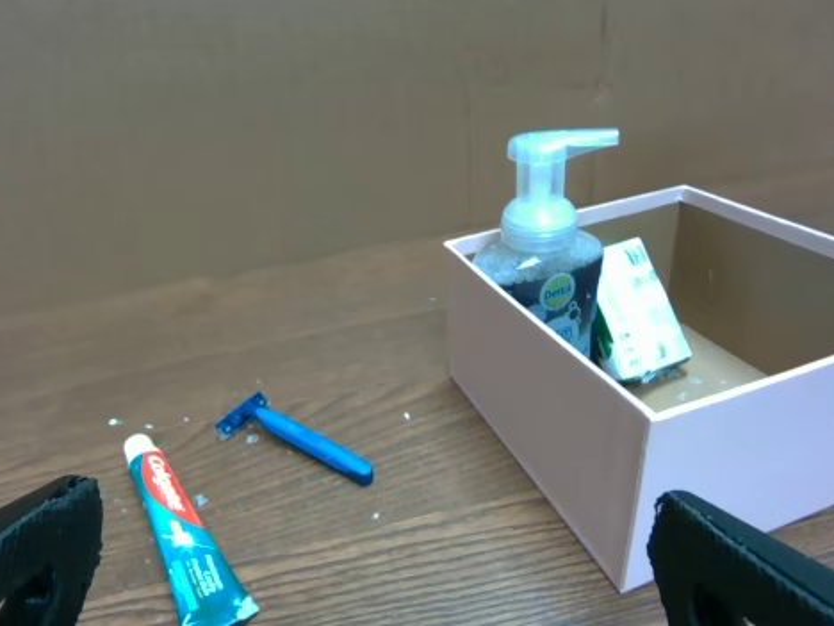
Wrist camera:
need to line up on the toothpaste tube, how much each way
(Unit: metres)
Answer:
left 0.073 meters, down 0.166 meters
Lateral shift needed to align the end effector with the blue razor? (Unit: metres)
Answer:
left 0.018 meters
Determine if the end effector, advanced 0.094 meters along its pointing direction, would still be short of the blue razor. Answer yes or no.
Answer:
yes
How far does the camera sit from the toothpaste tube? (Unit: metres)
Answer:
about 0.266 meters
